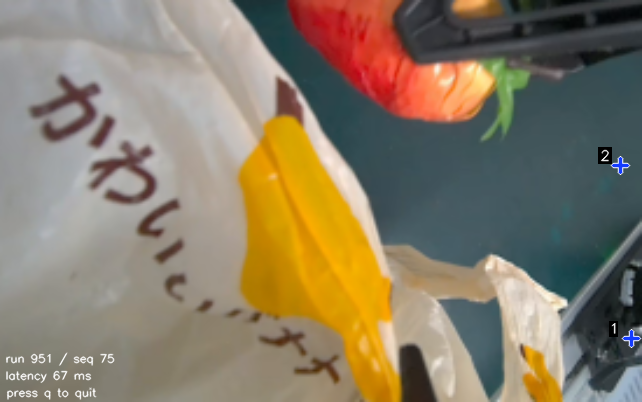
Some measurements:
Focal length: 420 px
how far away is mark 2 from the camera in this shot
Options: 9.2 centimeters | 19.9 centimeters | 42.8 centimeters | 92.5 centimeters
42.8 centimeters
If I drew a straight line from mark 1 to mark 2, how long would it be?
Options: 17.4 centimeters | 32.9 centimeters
17.4 centimeters
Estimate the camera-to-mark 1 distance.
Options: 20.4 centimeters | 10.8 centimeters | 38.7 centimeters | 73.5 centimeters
38.7 centimeters
